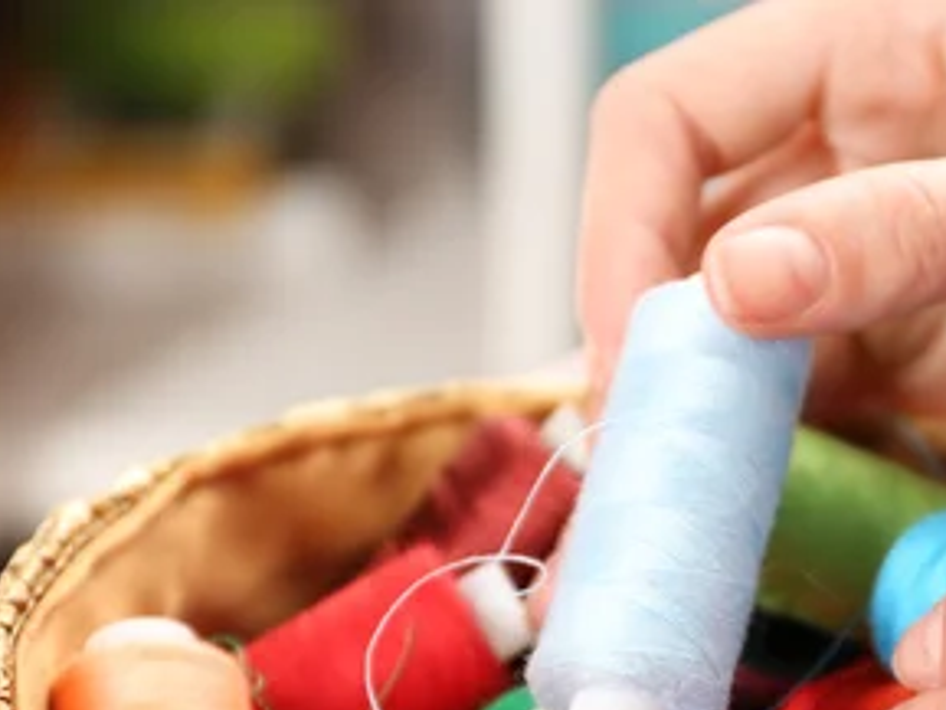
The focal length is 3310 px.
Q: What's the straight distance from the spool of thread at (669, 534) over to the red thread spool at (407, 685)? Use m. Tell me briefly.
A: 0.053 meters or so.
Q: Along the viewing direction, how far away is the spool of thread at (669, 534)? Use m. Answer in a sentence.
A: That's 0.393 meters.
